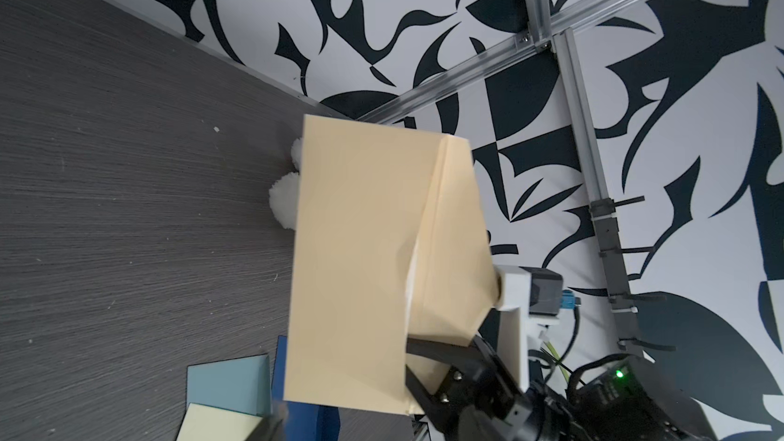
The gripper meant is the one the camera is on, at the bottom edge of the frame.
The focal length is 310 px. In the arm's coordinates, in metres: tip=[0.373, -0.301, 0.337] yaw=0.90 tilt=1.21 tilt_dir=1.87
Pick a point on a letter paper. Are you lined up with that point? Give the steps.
Letter paper: pixel (412, 277)
Going straight down, the gripper lands at: (48, 413)
Error right in the image: about 0.116 m
Error up in the image: about 0.088 m
Image right, in the arm's axes = (cos(yaw), sin(yaw)) = (cos(0.90), sin(0.90)) = (0.622, 0.783)
Image up, in the arm's axes = (-sin(yaw), cos(yaw)) = (-0.783, 0.622)
Move = error right * image right + error up * image up = 0.116 * (0.622, 0.783) + 0.088 * (-0.783, 0.622) = (0.003, 0.146) m
New position = tip + move = (0.373, -0.301) + (0.003, 0.146) = (0.376, -0.155) m
Distance to move = sqrt(0.003^2 + 0.146^2) = 0.146 m
Lined up (within 0.02 m)? 0.146 >= 0.02, so no
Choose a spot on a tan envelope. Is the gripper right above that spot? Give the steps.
Tan envelope: pixel (348, 257)
Going straight down, the gripper lands at: (48, 413)
Error right in the image: about 0.083 m
Error up in the image: about 0.101 m
Image right, in the arm's axes = (cos(yaw), sin(yaw)) = (cos(0.90), sin(0.90)) = (0.622, 0.783)
Image up, in the arm's axes = (-sin(yaw), cos(yaw)) = (-0.783, 0.622)
Move = error right * image right + error up * image up = 0.083 * (0.622, 0.783) + 0.101 * (-0.783, 0.622) = (-0.027, 0.128) m
New position = tip + move = (0.373, -0.301) + (-0.027, 0.128) = (0.346, -0.173) m
Distance to move = sqrt((-0.027)^2 + 0.128^2) = 0.131 m
Lined up (within 0.02 m)? 0.131 >= 0.02, so no
